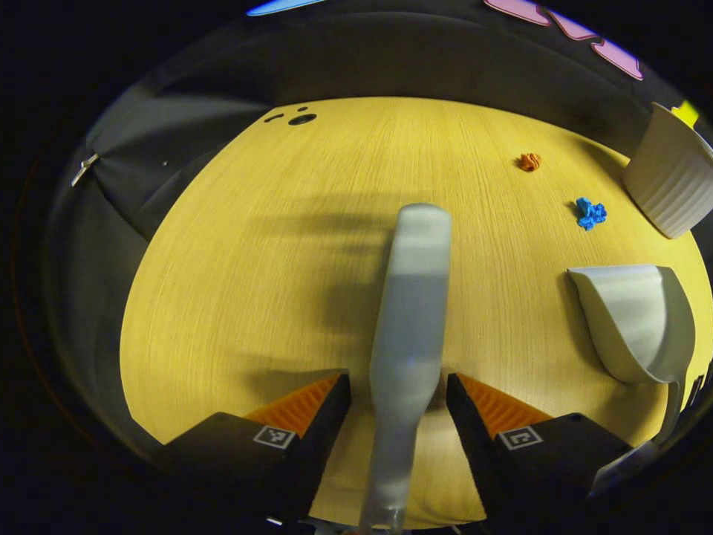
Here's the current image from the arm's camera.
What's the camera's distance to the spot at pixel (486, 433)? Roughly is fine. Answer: 0.06 m
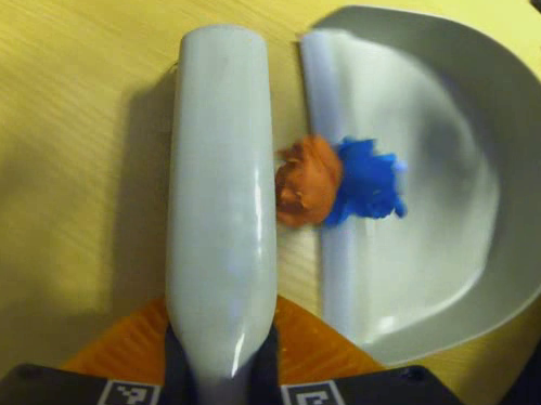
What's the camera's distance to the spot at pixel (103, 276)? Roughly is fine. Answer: 0.14 m
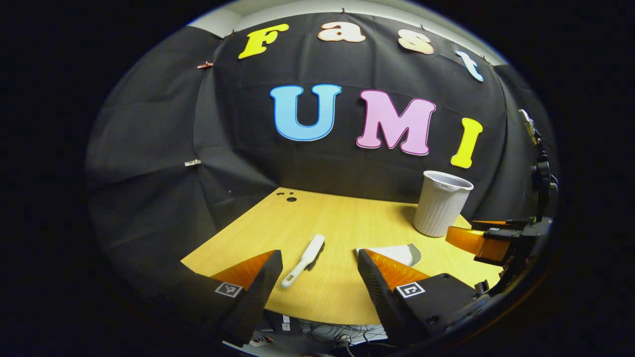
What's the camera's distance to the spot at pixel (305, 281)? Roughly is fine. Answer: 0.33 m
